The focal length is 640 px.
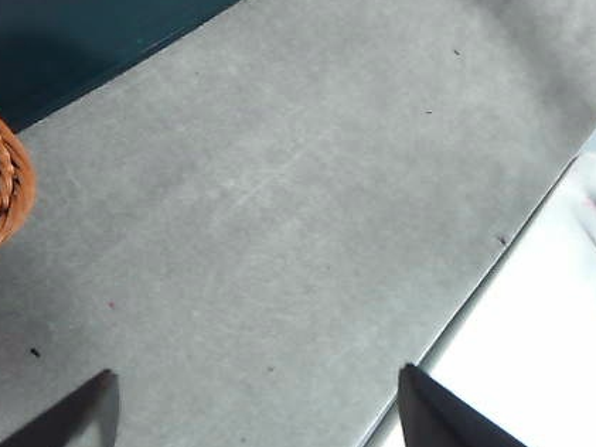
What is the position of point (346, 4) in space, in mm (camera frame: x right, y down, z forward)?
(36, -165, 491)

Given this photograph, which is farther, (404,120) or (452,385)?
(404,120)

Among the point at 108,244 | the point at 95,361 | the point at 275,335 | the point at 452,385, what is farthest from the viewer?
the point at 452,385

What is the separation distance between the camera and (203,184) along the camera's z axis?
1.234 ft

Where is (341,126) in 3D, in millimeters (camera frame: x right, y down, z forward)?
(30, -66, 441)

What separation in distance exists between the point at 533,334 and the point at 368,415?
0.461 feet

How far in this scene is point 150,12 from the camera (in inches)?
15.90

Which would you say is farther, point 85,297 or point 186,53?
point 186,53

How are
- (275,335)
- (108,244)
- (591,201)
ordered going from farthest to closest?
(591,201)
(275,335)
(108,244)

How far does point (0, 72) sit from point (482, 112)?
34.6cm

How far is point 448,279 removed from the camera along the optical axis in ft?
1.41

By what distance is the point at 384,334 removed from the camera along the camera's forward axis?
0.39 meters

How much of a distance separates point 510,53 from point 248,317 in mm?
346

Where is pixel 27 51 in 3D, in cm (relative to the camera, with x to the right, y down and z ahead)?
(-15.1, -9.7, 35.5)

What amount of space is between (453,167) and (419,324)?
12.9 centimetres

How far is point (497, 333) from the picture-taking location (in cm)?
42.5

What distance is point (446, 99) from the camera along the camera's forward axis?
0.50 m

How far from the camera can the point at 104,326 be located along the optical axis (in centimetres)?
32.0

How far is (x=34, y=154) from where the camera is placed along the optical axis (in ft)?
1.11

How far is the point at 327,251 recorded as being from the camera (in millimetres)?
396

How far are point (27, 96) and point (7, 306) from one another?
11.7 cm

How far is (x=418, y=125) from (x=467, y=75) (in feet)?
0.26
